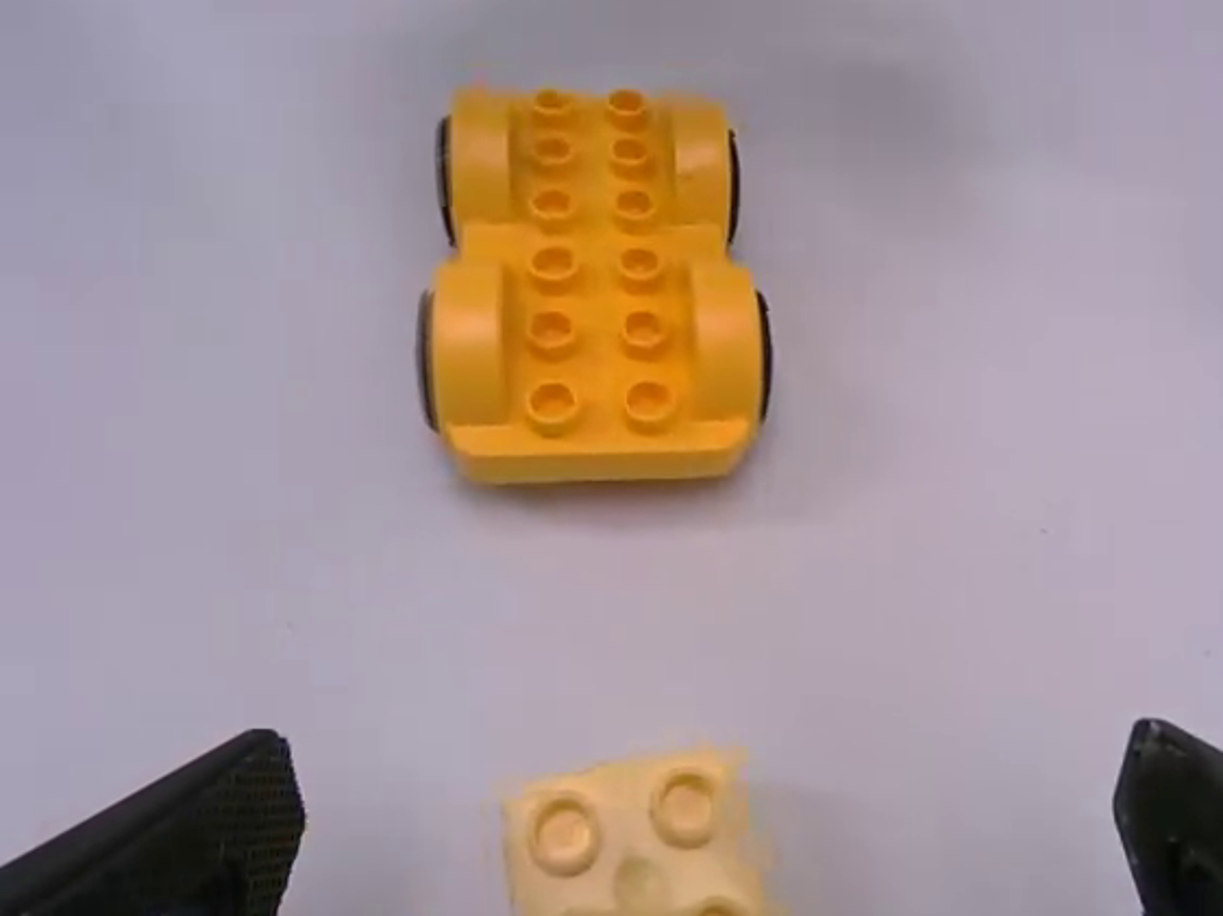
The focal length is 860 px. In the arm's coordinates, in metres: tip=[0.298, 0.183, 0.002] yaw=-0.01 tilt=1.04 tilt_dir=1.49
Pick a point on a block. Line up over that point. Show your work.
Block: at (645, 867)
Going straight down, the gripper lands at: (688, 814)
Gap right in the picture ≈ -0.006 m
Gap up in the picture ≈ -0.007 m
Picture right, in the arm's axes = (cos(yaw), sin(yaw)) = (cos(-0.01), sin(-0.01)) = (1.000, -0.010)
Picture up, in the arm's axes = (-sin(yaw), cos(yaw)) = (0.010, 1.000)
Move = gap right * picture right + gap up * picture up = -0.006 * (1.000, -0.010) + (-0.007) * (0.010, 1.000) = (-0.006, -0.007) m
Goal = tip + move = (0.298, 0.183) + (-0.006, -0.007) = (0.292, 0.176) m
Length of the move = sqrt((-0.006)^2 + (-0.007)^2) = 0.009 m
Lined up before moving (within 0.02 m)? 0.009 < 0.02, so yes
